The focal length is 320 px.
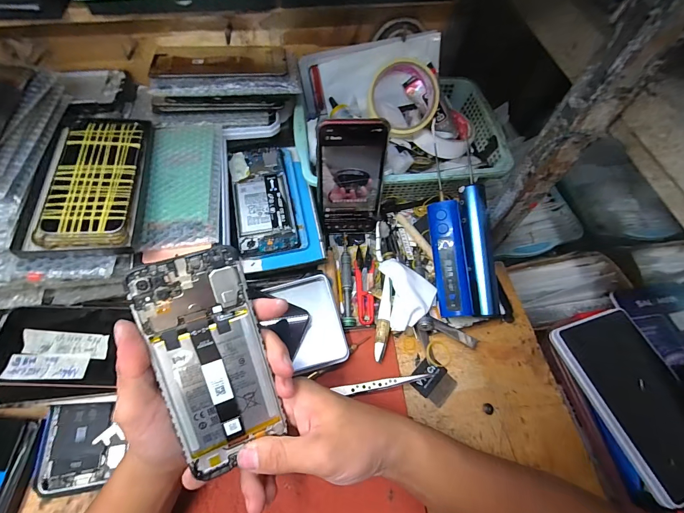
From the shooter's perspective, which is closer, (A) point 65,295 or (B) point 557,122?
(B) point 557,122

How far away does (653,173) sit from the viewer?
0.781ft

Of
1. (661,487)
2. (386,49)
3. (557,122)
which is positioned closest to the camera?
(557,122)

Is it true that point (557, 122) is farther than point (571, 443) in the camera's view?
No

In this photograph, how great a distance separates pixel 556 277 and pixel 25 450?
2.221ft

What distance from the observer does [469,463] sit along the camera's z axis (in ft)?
0.848

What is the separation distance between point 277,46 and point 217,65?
0.273 ft

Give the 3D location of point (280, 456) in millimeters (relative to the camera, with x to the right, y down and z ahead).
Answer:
(-44, 142, 227)

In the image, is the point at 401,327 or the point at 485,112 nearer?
the point at 401,327

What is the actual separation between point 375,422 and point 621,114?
0.992 feet

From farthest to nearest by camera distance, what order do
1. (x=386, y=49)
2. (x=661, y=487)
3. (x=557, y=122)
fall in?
(x=386, y=49)
(x=661, y=487)
(x=557, y=122)

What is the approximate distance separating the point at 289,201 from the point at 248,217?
0.054 metres

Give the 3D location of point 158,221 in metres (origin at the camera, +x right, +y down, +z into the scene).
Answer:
(-0.197, -0.038, 0.342)

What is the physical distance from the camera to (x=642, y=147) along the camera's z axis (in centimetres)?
24.3

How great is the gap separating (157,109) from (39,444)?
1.251ft

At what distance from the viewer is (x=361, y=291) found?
387mm

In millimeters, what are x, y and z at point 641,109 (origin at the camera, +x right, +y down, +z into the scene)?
(216, -106, 239)

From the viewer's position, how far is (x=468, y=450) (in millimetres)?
263

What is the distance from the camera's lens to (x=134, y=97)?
1.394ft

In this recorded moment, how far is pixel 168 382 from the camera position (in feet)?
0.707

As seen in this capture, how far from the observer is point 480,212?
0.381 metres

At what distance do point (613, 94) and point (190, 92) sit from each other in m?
0.394

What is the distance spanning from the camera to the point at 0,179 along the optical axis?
0.920 ft
